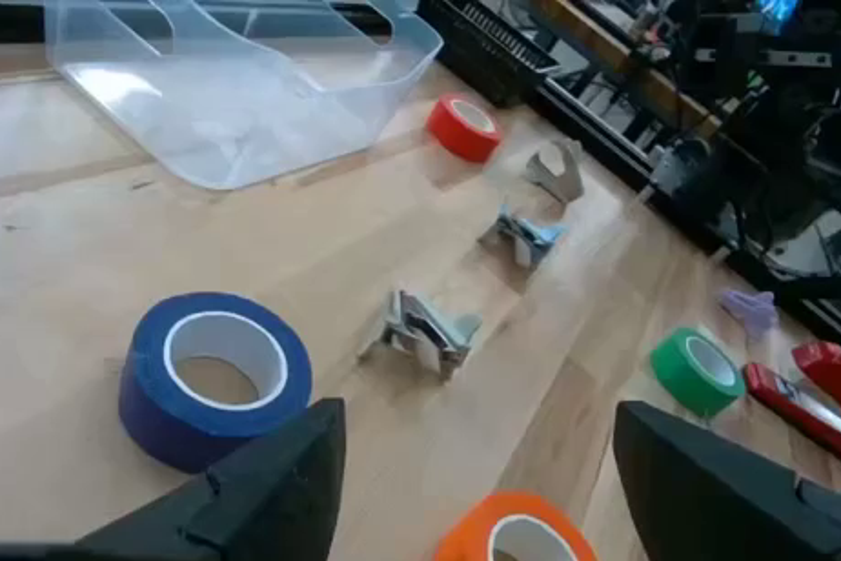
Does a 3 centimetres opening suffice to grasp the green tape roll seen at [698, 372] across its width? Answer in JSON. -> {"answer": false}
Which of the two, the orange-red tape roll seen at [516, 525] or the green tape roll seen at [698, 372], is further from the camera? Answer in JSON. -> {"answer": "green tape roll"}
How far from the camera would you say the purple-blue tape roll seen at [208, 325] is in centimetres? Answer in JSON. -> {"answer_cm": 22}
